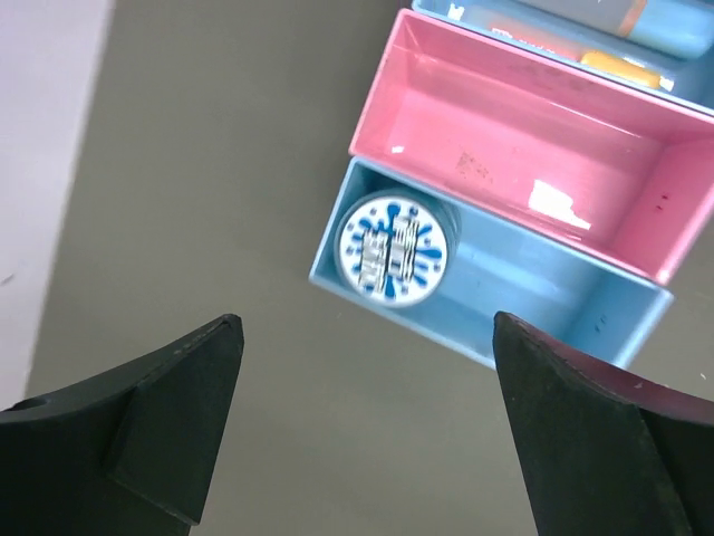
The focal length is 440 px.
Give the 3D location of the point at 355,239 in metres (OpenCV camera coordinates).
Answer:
(-0.004, -0.016, 0.237)

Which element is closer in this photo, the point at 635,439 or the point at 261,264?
the point at 635,439

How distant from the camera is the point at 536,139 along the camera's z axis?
268mm

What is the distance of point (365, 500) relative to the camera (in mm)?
355

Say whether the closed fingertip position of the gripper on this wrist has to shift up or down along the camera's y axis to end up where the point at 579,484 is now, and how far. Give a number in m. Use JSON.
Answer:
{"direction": "down", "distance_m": 0.025}

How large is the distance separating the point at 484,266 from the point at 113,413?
0.819 ft

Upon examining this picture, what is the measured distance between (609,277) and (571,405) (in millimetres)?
201

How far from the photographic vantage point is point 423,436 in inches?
13.01

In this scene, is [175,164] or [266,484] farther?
[266,484]

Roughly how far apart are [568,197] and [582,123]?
0.044 metres

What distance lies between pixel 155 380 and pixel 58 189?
0.356 metres

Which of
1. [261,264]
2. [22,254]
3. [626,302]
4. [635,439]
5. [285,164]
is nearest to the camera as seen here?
[635,439]

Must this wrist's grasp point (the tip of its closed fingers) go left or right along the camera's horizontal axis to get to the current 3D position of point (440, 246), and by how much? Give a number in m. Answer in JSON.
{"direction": "right", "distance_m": 0.039}

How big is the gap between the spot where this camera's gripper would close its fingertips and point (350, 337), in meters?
0.184

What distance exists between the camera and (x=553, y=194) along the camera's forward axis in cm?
27.3

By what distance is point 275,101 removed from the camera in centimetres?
30.9

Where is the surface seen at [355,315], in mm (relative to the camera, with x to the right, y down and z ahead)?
(-5, 35, 326)

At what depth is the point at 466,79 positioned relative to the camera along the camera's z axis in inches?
10.65

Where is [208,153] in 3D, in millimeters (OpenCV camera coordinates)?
(-118, -88, 331)

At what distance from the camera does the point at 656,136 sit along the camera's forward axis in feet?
0.800

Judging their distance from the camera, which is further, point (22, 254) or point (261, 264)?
point (22, 254)

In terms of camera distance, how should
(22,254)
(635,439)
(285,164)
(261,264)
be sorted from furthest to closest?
1. (22,254)
2. (261,264)
3. (285,164)
4. (635,439)

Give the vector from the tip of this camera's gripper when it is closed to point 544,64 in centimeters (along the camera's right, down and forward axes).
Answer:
(8.4, -11.4, 5.2)

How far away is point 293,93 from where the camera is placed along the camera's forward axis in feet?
1.000

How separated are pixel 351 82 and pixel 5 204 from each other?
277mm

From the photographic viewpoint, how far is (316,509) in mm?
369
